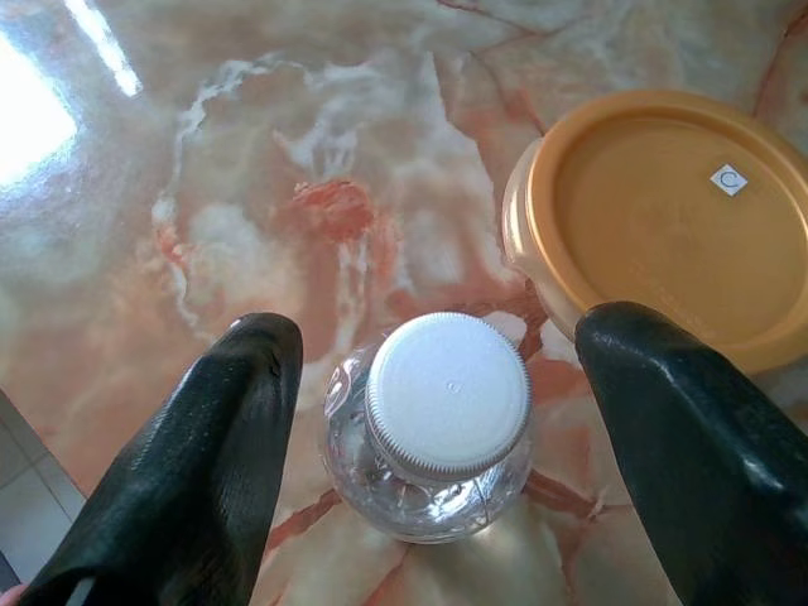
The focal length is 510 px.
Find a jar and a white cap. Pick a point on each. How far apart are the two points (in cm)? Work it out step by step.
Jar: at (427, 438), depth ~ 8.4 cm
White cap: at (447, 404), depth ~ 8.6 cm
Gap across the image ~ 0.6 cm
Depth gap = 8.6 - 8.4 = 0.2 cm
Distance = sqrt(gap across the image**2 + depth gap**2) = sqrt(0.6**2 + 0.2**2) = 0.6 cm
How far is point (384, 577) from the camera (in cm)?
19.7
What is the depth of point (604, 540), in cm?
20.7
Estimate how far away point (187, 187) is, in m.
0.260
